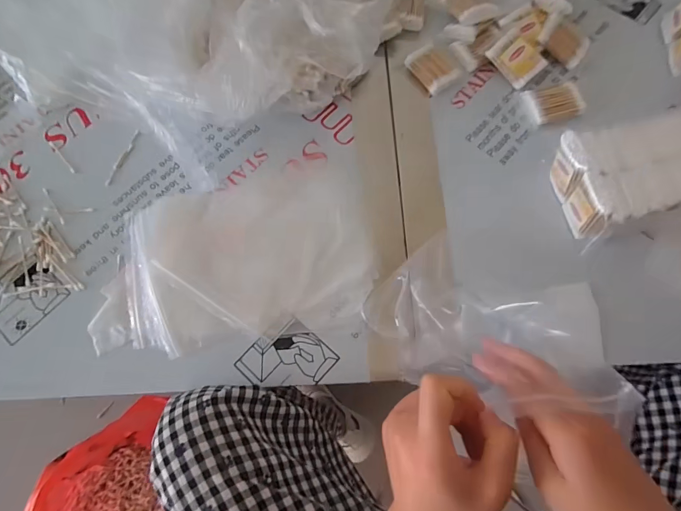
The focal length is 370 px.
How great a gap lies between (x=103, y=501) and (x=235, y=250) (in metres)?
0.599

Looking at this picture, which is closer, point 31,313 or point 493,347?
point 493,347

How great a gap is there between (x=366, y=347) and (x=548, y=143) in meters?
0.379

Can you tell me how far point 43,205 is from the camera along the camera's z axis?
1.717 feet

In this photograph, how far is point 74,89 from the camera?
0.422m

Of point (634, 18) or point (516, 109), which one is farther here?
point (634, 18)

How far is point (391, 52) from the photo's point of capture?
0.592 meters

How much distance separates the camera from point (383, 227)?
1.614ft

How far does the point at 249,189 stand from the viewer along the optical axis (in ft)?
1.698

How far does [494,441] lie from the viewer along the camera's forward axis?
0.237 metres

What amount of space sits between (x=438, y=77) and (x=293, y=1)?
0.798 feet

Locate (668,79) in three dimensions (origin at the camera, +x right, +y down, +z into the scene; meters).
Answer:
(0.502, -0.269, 0.571)

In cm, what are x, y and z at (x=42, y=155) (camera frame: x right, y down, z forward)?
(-43.6, -14.7, 54.7)

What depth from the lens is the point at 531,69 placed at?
0.536 meters

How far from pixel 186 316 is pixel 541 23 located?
2.150 ft

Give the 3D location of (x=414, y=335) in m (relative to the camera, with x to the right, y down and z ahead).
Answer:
(0.087, 0.094, 0.443)

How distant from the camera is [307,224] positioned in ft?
1.623

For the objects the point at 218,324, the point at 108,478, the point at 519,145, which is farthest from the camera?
the point at 108,478

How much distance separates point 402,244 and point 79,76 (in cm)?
43.1

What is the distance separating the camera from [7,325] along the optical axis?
483 millimetres

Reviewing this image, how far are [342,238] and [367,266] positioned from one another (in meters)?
0.050

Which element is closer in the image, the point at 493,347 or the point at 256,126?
the point at 493,347

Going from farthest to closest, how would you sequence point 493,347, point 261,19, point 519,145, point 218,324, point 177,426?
point 519,145 > point 218,324 > point 261,19 > point 177,426 > point 493,347
